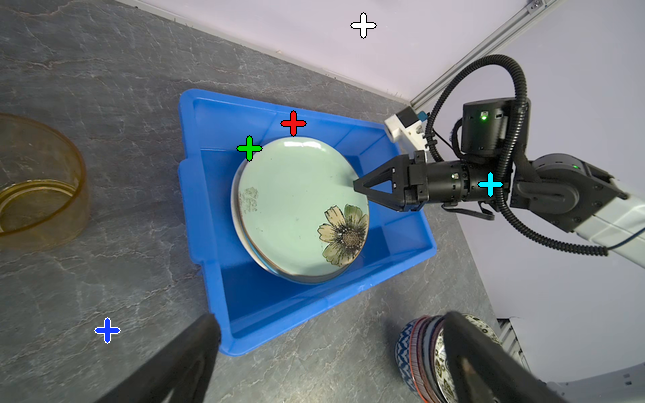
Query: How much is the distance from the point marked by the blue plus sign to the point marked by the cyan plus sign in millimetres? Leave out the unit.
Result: 448
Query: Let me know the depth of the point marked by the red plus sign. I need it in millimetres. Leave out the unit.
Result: 328
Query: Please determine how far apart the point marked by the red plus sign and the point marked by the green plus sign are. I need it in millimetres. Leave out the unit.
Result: 78
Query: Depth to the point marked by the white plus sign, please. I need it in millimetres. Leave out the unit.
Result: 514
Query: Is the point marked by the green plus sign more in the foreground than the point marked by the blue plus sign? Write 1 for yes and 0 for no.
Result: 0
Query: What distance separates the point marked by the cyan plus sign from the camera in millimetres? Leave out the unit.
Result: 296
